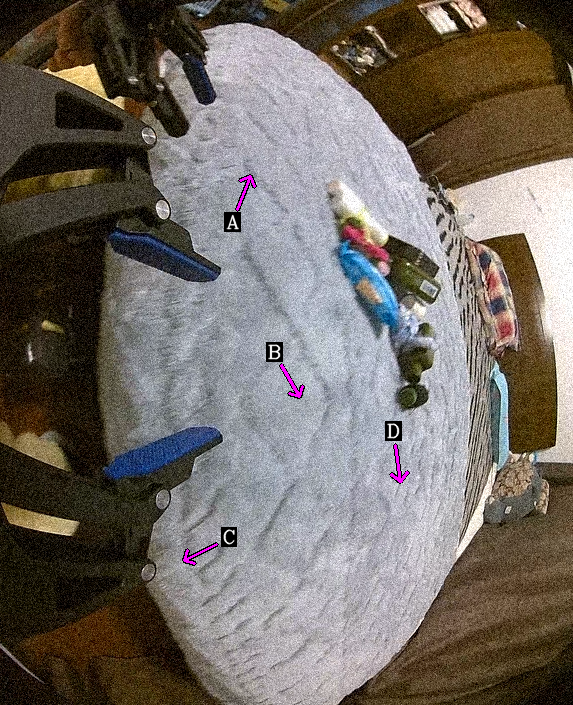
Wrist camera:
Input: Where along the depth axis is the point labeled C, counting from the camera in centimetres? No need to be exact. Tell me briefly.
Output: 13 cm or so.
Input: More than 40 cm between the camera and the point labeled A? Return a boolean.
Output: false
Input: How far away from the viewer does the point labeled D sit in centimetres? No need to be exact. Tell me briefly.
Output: Approximately 27 cm.
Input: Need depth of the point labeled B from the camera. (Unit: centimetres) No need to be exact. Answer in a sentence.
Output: It's roughly 18 cm from the lens.
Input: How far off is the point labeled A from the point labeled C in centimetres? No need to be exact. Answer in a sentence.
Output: My estimate is 29 cm.
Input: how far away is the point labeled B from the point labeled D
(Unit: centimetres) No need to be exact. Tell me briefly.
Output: ~19 cm
